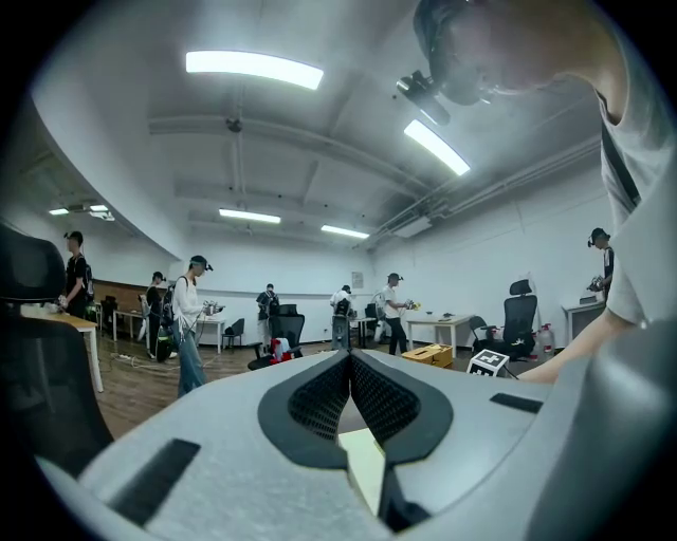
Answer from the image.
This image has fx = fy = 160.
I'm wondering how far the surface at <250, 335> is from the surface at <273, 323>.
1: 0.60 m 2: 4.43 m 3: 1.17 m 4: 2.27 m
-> 4
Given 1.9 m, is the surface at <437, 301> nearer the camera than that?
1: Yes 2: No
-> 2
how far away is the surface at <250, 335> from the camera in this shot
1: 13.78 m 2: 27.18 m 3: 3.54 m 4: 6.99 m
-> 3
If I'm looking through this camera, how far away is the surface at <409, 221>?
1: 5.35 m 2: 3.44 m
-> 2
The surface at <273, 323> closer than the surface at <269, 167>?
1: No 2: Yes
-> 2
